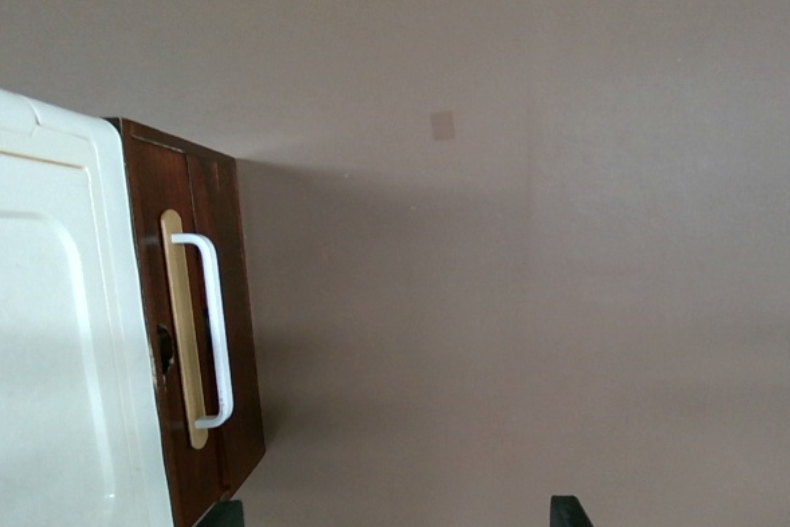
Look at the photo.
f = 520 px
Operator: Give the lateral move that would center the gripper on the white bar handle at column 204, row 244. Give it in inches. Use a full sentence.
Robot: The side offset from the fingertips to the white bar handle at column 204, row 244 works out to 7 in left.
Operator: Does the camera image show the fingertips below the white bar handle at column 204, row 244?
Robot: Yes.
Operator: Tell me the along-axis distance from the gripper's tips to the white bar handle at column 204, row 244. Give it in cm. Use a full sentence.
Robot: The approach-axis offset between the TCP and the white bar handle at column 204, row 244 is 28 cm.
